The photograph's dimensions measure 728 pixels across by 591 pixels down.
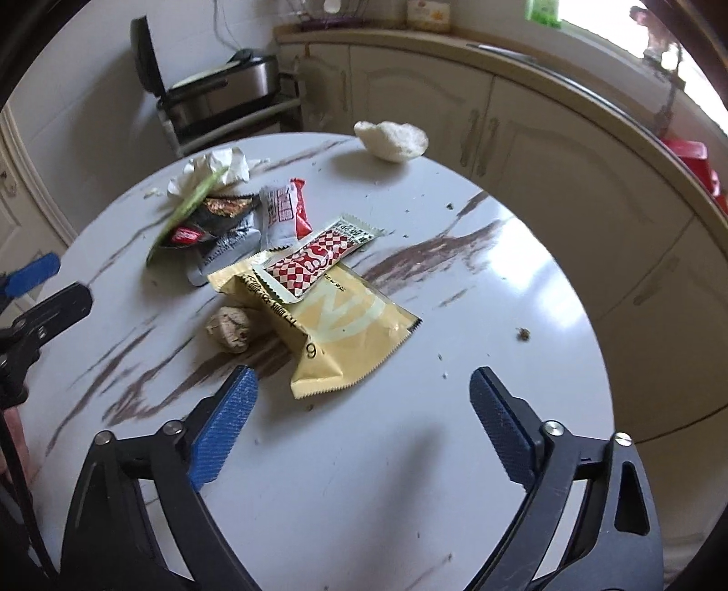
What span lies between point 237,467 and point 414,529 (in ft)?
0.293

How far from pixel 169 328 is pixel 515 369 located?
0.689ft

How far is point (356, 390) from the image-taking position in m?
0.132

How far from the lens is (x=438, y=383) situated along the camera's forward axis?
132 mm

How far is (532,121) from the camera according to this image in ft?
1.160

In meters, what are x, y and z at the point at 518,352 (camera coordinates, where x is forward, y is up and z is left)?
(0.138, -0.033, -0.090)

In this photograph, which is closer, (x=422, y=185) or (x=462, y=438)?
(x=462, y=438)

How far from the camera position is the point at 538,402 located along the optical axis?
121mm

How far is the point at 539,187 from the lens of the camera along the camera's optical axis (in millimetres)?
425

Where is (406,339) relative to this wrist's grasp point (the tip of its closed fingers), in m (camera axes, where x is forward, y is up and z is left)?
(0.017, 0.012, -0.024)

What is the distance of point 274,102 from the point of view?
0.692 m

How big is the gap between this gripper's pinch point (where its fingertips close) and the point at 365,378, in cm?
0.8

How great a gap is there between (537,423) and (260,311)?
134mm

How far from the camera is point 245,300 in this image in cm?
14.1

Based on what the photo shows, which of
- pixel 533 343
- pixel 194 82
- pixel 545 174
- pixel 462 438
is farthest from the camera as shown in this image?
pixel 194 82

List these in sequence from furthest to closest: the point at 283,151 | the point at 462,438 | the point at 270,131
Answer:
the point at 270,131 → the point at 283,151 → the point at 462,438

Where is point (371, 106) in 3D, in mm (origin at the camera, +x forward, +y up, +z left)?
(641, 509, -34)

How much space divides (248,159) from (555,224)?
1.754 ft

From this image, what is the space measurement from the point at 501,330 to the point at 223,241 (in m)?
0.182

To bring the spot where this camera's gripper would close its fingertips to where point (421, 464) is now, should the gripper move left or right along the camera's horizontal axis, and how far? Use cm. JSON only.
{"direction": "right", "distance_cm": 2.8}

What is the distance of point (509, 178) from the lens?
1.549ft

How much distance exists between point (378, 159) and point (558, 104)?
1.189 ft

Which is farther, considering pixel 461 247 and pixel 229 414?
pixel 461 247

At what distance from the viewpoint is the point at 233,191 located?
0.737 ft

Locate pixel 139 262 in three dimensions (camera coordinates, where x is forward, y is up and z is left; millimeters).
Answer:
(185, 27, 188)

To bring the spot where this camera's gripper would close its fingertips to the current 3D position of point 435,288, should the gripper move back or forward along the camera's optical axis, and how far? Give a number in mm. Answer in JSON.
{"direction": "forward", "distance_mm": 33}

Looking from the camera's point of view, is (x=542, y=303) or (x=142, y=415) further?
(x=542, y=303)
